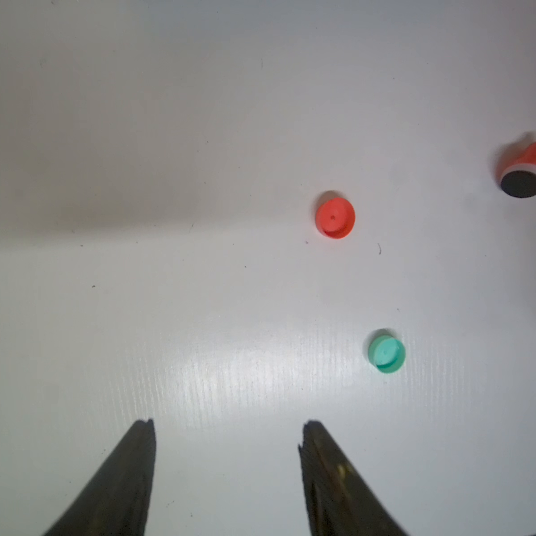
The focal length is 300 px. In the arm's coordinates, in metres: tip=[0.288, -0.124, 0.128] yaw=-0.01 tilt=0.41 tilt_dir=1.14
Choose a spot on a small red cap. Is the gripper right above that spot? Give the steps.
Small red cap: at (335, 213)
Spot straight below the gripper: (199, 327)
Error right in the image ~ 0.095 m
Error up in the image ~ 0.074 m
Image right, in the arm's axes = (cos(yaw), sin(yaw)) = (cos(-0.01), sin(-0.01)) = (1.000, -0.010)
Image up, in the arm's axes = (-sin(yaw), cos(yaw)) = (0.010, 1.000)
Move = error right * image right + error up * image up = 0.095 * (1.000, -0.010) + 0.074 * (0.010, 1.000) = (0.096, 0.073) m
Target = tip + move = (0.288, -0.124) + (0.096, 0.073) = (0.384, -0.051) m
Distance to move = sqrt(0.096**2 + 0.073**2) = 0.121 m
Lined up (within 0.02 m)? 0.121 >= 0.02, so no
